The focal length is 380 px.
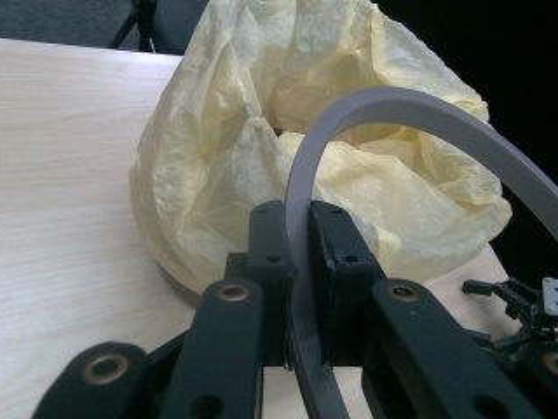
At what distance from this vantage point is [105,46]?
49.92 inches

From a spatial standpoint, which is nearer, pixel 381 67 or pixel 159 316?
pixel 381 67

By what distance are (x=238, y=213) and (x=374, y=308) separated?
0.346 ft

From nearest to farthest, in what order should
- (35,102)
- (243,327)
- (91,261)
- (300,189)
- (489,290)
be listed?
(243,327) → (300,189) → (91,261) → (35,102) → (489,290)

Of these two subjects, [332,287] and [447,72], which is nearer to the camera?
[332,287]

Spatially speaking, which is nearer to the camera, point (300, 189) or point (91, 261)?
point (300, 189)

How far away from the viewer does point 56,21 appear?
4.015ft

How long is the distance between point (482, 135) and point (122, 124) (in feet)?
1.23

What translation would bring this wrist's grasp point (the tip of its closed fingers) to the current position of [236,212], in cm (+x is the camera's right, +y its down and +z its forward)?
(-2.3, -0.6, 5.6)

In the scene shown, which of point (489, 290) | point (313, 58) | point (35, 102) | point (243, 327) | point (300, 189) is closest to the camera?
point (243, 327)

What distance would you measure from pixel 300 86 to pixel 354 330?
0.910 ft

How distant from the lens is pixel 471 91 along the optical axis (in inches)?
11.41

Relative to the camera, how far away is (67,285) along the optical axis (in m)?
0.33

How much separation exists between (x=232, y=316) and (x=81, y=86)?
0.46 m

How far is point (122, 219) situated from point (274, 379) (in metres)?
0.23

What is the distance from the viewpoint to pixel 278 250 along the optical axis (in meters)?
0.08

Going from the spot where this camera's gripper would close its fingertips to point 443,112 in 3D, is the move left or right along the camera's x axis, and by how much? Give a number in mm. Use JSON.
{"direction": "right", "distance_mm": 77}

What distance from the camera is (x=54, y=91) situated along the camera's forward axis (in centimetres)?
40.8

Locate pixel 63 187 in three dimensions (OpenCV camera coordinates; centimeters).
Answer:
(-21.6, -2.2, 36.7)

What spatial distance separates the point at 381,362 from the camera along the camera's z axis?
0.07 m

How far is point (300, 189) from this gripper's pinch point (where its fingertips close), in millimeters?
14

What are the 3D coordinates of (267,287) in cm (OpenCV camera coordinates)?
(-0.2, 1.6, 7.9)

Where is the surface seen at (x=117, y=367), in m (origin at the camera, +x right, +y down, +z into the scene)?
(-0.025, 0.024, 0.057)

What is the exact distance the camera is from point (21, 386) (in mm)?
284

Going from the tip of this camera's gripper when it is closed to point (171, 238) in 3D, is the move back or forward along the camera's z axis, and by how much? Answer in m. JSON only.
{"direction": "forward", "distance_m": 0.067}

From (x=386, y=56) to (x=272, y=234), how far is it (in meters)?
0.26

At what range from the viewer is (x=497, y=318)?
0.61 meters
